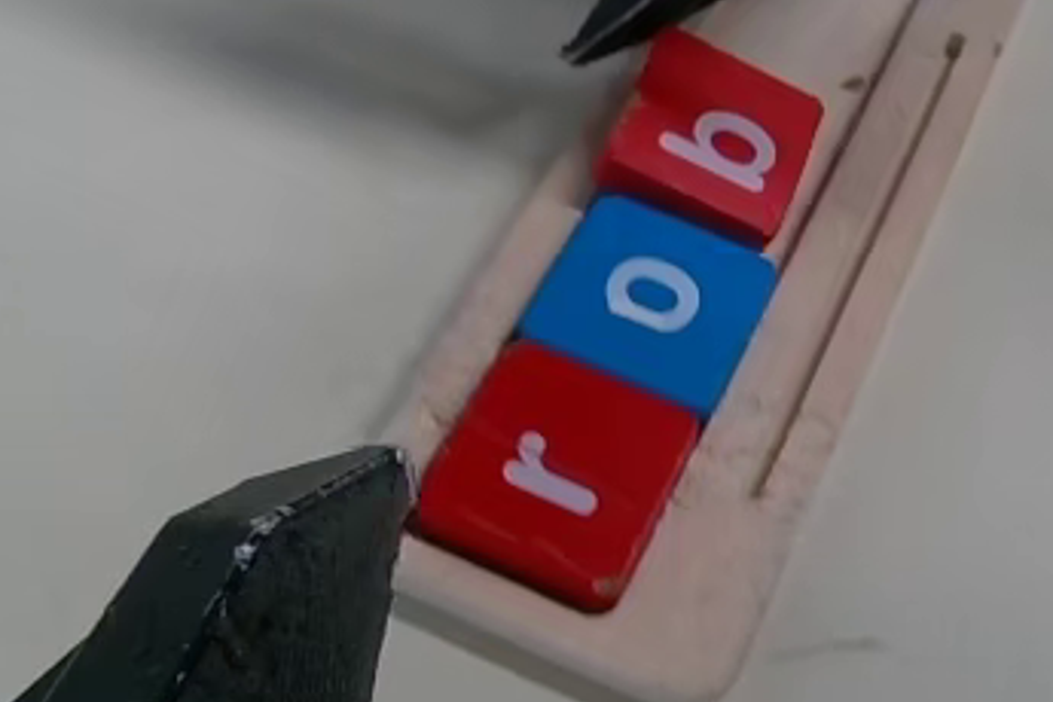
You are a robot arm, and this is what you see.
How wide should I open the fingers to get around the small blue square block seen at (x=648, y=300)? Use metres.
0.032 metres.
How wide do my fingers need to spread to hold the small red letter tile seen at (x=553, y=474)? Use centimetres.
3.0 centimetres.
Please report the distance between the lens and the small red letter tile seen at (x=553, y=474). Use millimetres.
167 millimetres.
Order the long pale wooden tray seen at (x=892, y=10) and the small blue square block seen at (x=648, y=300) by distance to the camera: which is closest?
The small blue square block.
